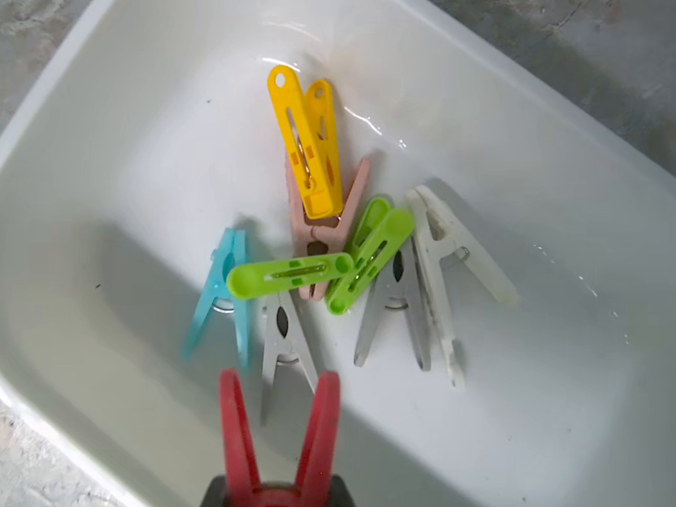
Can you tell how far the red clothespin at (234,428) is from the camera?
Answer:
That's 8.7 centimetres.
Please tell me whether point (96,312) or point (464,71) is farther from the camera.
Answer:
Point (96,312) lies farther out.
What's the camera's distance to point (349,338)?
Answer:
Somewhere near 19.1 centimetres.
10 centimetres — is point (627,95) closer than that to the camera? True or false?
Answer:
false
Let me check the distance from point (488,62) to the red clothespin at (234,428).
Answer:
About 11.9 centimetres apart.
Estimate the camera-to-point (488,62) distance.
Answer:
13.8 centimetres or so.
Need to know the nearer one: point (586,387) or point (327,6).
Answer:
I'd say point (327,6).
